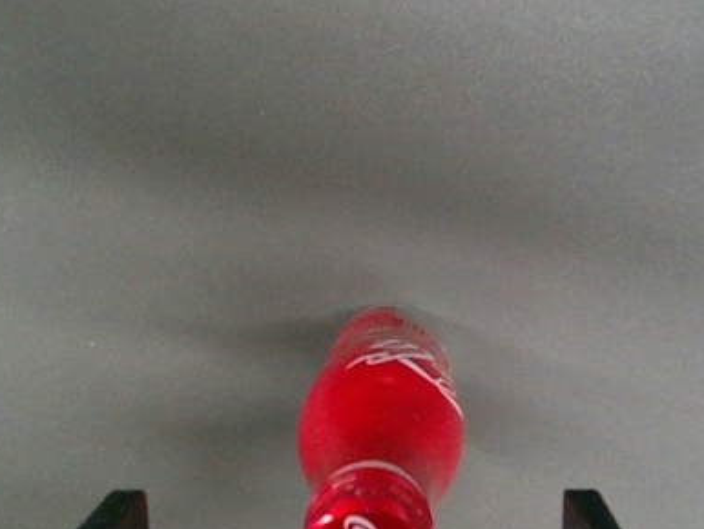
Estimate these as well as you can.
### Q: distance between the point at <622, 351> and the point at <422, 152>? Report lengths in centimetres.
roughly 12.8cm

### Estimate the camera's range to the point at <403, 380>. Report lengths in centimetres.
roughly 19.6cm

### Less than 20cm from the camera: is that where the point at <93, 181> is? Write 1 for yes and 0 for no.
0

